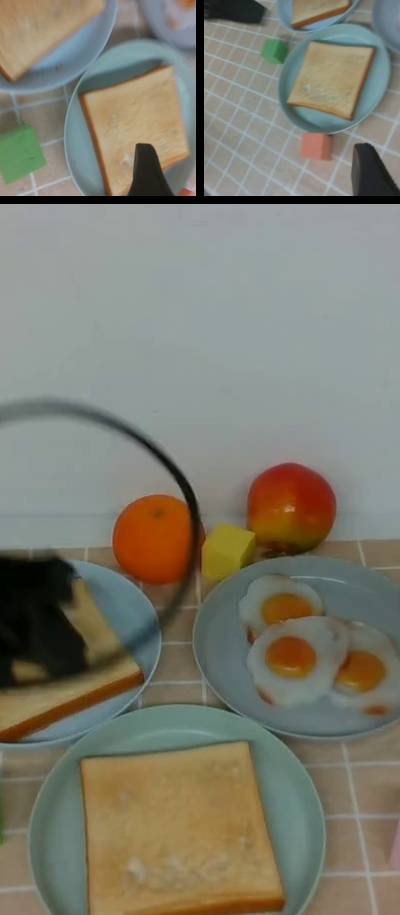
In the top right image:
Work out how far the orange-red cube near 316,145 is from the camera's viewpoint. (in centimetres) 36.0 cm
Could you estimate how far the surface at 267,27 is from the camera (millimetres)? 549 mm
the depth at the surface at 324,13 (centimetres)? 45.2 cm
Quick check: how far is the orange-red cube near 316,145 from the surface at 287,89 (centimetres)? 13.5 cm
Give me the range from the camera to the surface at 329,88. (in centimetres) 39.7 cm
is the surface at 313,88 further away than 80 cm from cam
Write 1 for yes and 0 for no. 0
